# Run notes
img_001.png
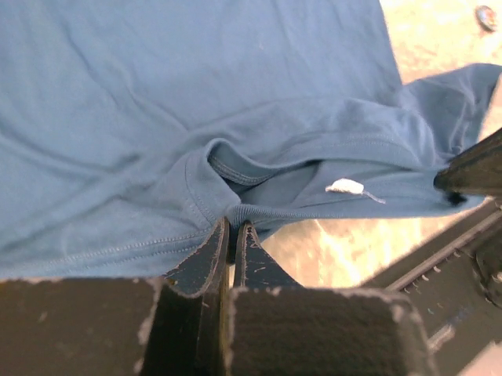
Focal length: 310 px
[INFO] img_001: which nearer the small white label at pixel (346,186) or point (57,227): small white label at pixel (346,186)
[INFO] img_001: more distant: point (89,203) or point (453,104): point (453,104)
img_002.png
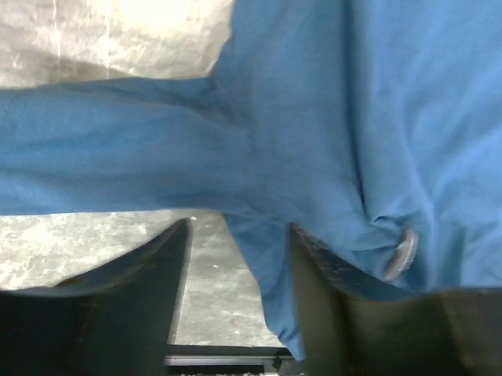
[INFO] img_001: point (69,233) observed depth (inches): 9.0
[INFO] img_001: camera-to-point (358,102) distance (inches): 10.0
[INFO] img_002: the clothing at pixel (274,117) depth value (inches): 7.4
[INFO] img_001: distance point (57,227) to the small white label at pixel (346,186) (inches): 8.2
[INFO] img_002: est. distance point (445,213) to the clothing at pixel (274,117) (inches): 7.1
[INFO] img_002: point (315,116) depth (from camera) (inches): 7.7
